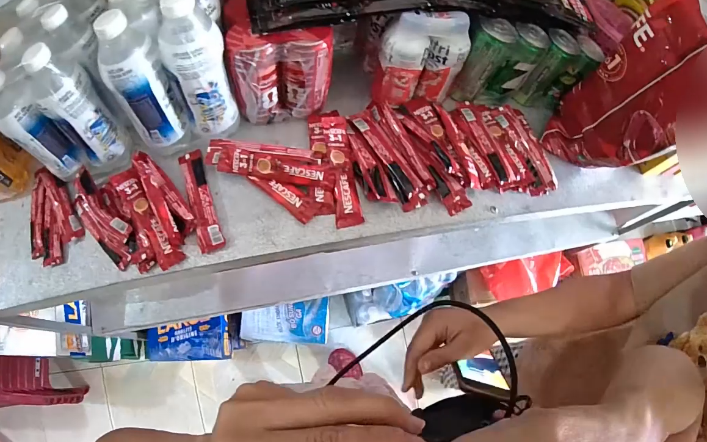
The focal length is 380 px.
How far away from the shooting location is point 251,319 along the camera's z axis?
1.106m

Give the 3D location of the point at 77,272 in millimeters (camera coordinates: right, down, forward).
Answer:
(-350, 52, 380)

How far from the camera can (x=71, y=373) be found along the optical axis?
1110 mm

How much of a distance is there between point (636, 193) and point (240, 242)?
2.204ft

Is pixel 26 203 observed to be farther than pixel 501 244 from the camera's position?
No

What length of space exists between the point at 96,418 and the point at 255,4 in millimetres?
1596

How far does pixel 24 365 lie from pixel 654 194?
1702 mm

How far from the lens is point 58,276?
376 mm

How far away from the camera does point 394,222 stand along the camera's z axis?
45.6 cm

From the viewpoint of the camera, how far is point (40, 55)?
9.41 inches

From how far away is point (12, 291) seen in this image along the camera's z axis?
1.148 ft

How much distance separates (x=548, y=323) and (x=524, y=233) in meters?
0.595

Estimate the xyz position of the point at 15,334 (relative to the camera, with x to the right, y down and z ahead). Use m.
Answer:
(-0.778, 0.225, 0.569)

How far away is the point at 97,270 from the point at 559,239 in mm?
1075

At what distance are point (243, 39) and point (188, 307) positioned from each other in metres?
0.632

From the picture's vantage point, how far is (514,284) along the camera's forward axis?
104.1cm

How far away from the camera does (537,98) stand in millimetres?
539

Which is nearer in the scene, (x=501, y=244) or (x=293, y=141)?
(x=293, y=141)

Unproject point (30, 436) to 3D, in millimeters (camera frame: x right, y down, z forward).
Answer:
(-1501, 932, 1025)

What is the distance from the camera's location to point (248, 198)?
0.443 metres
